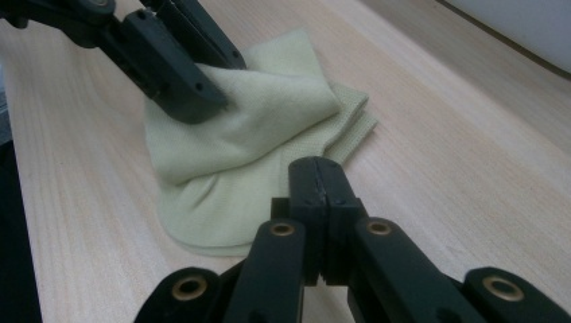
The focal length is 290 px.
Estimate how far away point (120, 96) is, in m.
0.164
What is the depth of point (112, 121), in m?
0.156
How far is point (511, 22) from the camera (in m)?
0.133
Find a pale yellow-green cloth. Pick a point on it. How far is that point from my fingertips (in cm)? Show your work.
Where the fingertips would meet: pixel (308, 178), depth ≈ 11.2 cm
Pale yellow-green cloth: pixel (294, 117), depth ≈ 10.6 cm
Forward = object depth − fingertip depth = 10.6 − 11.2 = -0.6 cm
Right of the fingertips ≈ -0.5 cm
Down from the fingertips ≈ -2.2 cm
Total distance = √(forward² + right² + down²) = √((-0.6)² + (-0.5)² + (-2.2)²) = 2.3 cm
